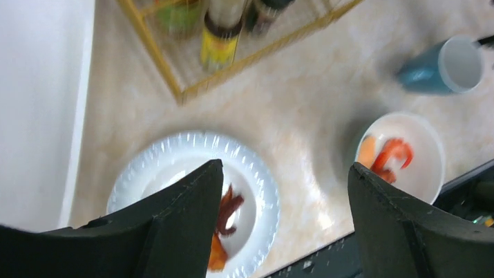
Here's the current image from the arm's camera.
To get rid of the teal mug with a single half-width crop, which side should I cut away, right or left?
right
Is the teal mug most distant from the left or right edge of the photo?
left
